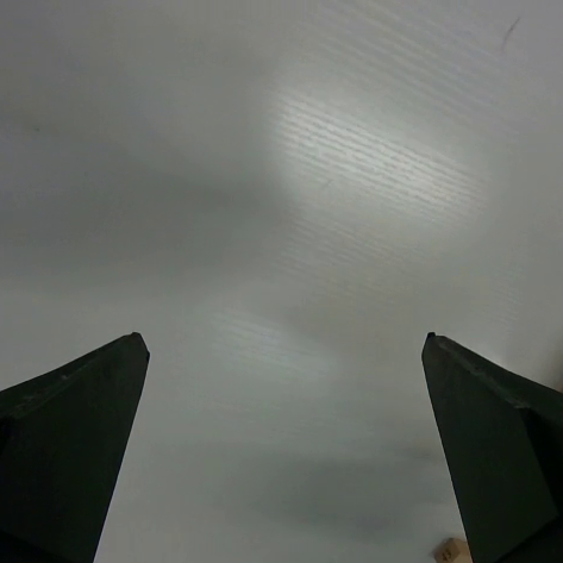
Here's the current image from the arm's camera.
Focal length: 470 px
[INFO] sideways offset of the wood block at 454,554 from fingertips (mm): 127 to the right
